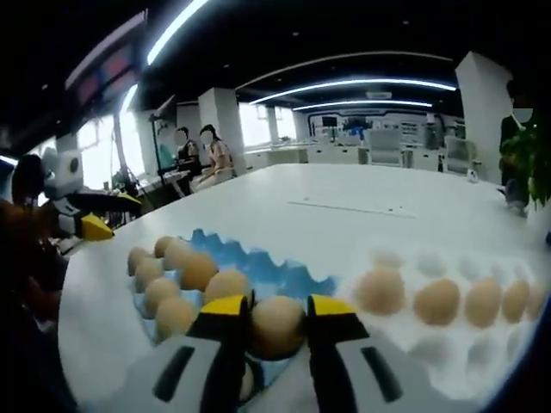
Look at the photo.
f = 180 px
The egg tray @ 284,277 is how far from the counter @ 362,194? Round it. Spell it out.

thirty-five centimetres

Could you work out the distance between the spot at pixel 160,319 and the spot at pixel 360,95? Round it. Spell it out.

six hundred eighty-five centimetres

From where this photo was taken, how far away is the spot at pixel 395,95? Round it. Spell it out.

four hundred nine centimetres

